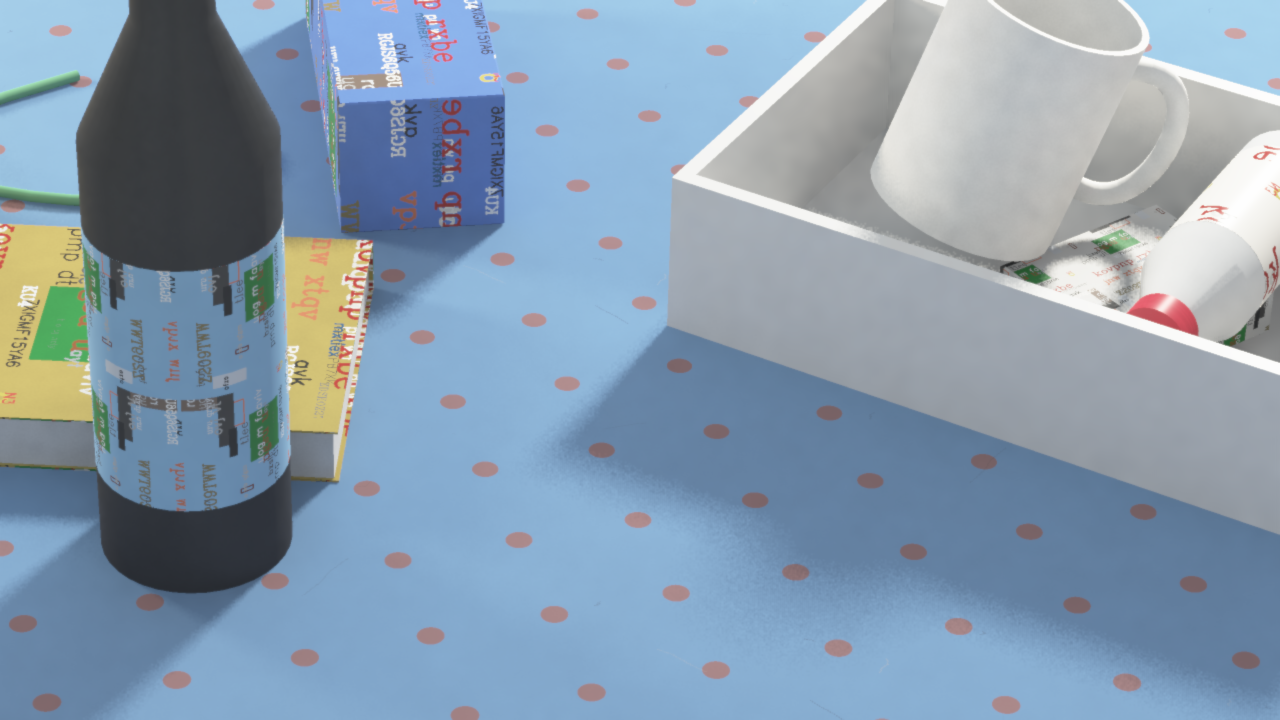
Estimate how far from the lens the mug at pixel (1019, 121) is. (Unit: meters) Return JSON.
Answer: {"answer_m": 1.68}
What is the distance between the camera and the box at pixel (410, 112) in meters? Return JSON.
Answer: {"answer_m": 1.76}
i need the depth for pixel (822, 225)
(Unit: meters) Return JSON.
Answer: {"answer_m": 1.67}
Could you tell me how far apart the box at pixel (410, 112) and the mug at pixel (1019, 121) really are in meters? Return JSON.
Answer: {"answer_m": 0.27}
